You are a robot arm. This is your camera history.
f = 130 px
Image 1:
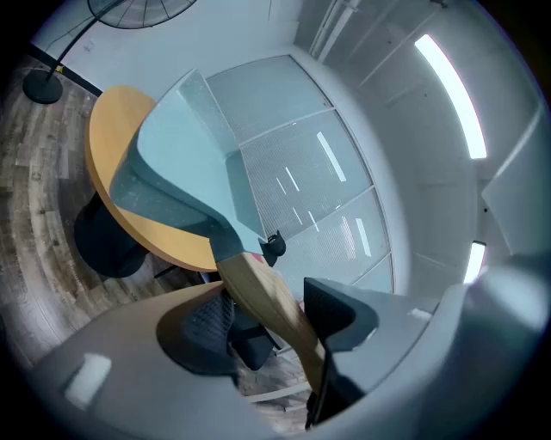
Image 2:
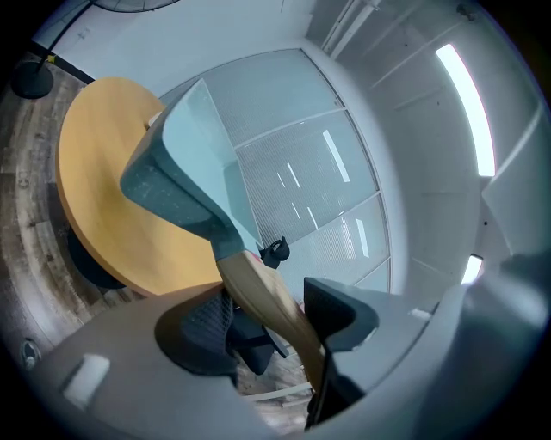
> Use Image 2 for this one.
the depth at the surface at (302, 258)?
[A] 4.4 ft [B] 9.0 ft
[A]
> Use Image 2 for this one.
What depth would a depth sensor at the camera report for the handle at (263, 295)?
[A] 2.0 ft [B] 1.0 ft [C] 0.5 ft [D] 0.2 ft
[D]
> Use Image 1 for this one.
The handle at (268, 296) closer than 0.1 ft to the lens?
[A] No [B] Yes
[A]
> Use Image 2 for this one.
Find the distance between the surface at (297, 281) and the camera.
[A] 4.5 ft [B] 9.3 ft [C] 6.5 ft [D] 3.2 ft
[A]
